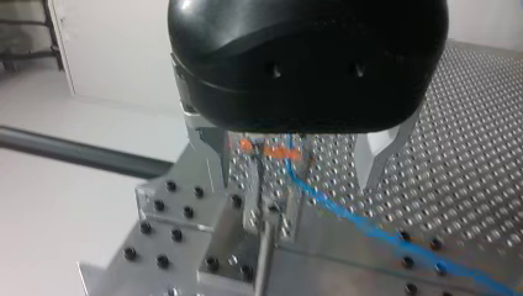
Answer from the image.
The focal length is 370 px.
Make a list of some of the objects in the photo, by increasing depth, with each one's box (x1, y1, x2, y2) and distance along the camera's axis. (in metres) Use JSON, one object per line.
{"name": "black screw", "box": [205, 257, 220, 273], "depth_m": 0.316}
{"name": "black screw", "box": [241, 265, 254, 282], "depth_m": 0.318}
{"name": "black screw", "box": [157, 254, 170, 269], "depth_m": 0.320}
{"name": "black screw", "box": [123, 247, 137, 260], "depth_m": 0.326}
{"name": "black screw", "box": [171, 228, 183, 242], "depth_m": 0.344}
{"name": "black screw", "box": [402, 257, 414, 269], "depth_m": 0.346}
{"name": "black screw", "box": [141, 222, 152, 234], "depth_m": 0.347}
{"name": "black screw", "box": [434, 263, 447, 276], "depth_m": 0.348}
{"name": "black screw", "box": [430, 238, 443, 250], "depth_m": 0.367}
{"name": "black screw", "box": [184, 206, 194, 220], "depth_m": 0.373}
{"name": "black screw", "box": [231, 195, 243, 208], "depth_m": 0.381}
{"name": "blue cable", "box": [285, 159, 522, 296], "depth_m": 0.407}
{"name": "black pipe", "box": [0, 126, 173, 179], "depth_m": 0.484}

